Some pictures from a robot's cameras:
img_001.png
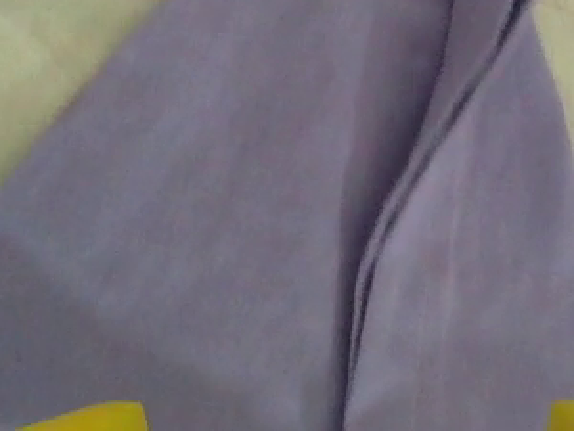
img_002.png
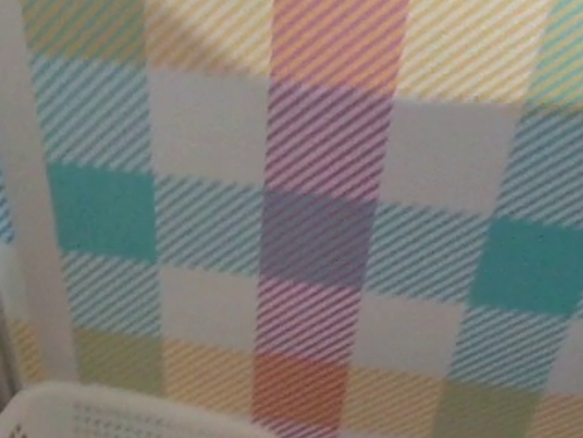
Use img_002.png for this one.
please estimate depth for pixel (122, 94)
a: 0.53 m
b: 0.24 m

a

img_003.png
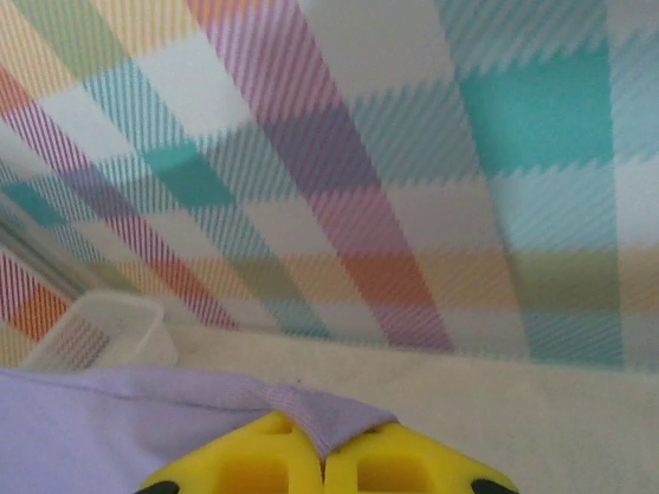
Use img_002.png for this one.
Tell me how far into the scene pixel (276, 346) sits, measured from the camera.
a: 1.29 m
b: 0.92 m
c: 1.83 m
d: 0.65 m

d

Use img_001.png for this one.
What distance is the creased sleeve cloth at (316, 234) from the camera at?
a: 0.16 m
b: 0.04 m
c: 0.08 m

a

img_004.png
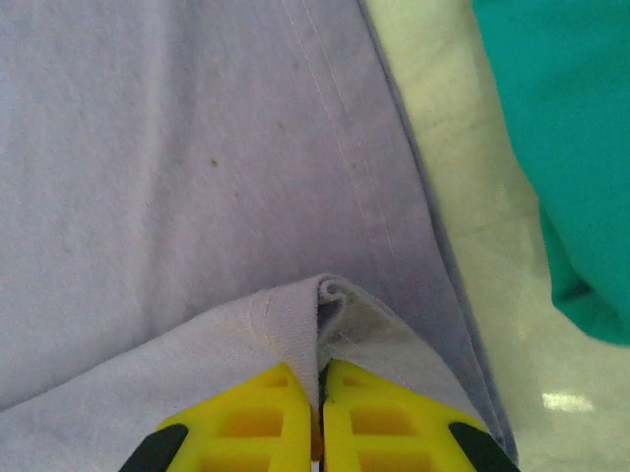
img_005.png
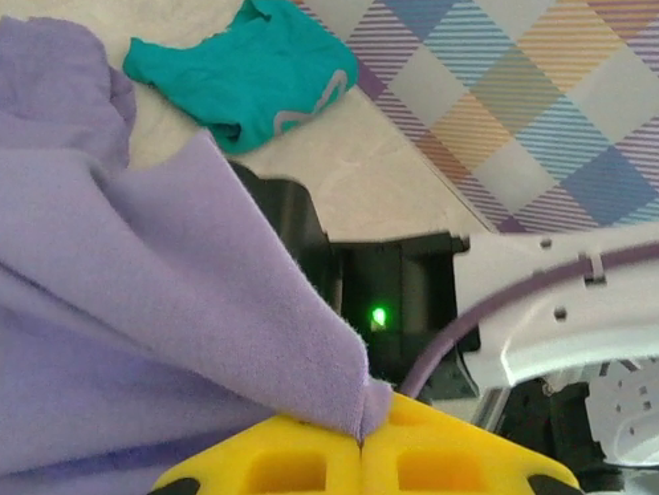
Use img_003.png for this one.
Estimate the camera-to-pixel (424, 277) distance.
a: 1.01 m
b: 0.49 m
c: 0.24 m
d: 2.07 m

b

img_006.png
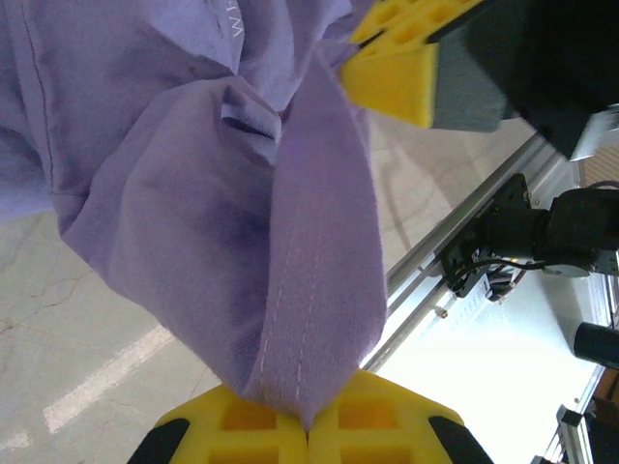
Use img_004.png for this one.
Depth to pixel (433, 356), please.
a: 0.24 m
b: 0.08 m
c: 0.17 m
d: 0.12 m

d

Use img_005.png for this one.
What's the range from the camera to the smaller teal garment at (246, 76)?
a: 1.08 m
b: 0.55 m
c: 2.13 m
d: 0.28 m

b

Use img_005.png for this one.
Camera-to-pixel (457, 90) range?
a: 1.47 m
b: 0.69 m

b

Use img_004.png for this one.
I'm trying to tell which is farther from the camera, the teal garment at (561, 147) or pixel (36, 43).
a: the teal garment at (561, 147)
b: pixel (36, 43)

b

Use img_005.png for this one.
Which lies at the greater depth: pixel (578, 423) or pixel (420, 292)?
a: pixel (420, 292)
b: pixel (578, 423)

b

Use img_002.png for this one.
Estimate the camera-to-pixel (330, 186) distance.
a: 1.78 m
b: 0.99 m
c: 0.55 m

c

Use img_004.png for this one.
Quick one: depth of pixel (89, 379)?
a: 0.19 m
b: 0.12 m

a

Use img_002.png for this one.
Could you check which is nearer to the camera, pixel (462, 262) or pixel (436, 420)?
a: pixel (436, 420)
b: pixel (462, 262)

b

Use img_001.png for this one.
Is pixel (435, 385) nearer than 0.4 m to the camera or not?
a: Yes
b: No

a

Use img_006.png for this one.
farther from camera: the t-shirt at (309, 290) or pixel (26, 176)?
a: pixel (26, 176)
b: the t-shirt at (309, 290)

a

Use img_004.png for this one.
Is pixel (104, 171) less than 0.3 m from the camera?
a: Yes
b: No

a

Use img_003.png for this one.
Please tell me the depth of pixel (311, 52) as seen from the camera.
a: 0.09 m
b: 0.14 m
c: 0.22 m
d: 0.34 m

d

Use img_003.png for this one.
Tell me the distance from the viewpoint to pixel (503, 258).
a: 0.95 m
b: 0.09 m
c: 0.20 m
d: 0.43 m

d

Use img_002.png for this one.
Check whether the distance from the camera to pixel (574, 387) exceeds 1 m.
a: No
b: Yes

a

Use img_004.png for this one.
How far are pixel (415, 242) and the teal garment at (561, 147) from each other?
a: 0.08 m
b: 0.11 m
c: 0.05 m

c

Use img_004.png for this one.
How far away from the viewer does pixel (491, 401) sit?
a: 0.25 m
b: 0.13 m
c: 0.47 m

b

